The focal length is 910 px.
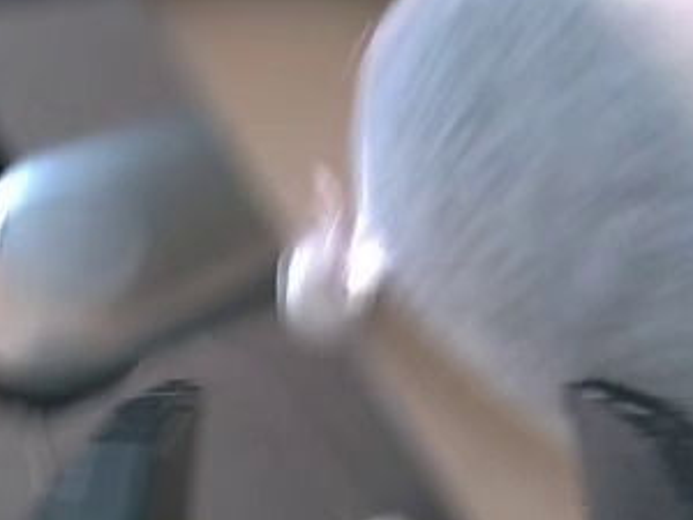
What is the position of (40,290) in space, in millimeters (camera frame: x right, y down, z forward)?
(-129, 13, 382)

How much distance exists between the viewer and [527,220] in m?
0.159

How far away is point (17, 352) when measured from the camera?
37.8 cm

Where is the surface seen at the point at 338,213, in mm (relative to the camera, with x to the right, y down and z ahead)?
(-2, -10, 213)

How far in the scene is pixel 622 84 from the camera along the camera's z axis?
0.144 m

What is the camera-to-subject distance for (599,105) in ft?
0.481

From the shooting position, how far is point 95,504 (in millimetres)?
111

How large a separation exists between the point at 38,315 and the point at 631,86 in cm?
29.6

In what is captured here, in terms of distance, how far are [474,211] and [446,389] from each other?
0.055 meters

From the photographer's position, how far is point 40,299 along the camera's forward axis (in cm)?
38.1

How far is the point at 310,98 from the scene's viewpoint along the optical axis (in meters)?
0.216

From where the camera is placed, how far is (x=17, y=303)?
0.377 m

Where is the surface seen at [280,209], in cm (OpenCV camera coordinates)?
(-1.6, -1.2, 21.9)

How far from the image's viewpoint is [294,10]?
21.8 cm
